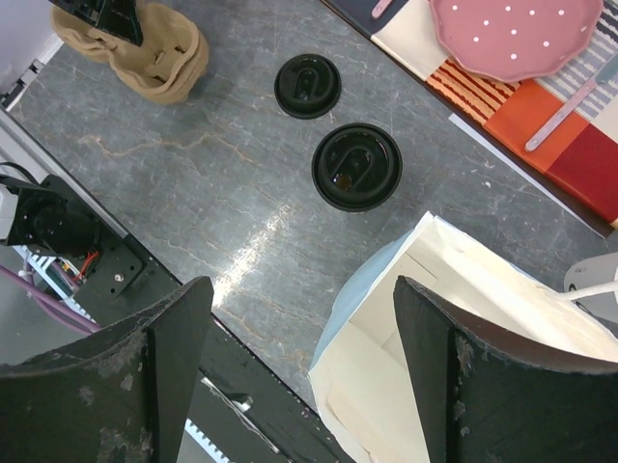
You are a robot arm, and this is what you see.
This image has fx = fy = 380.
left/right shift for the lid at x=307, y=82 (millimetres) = 5 right
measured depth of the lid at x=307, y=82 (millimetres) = 489
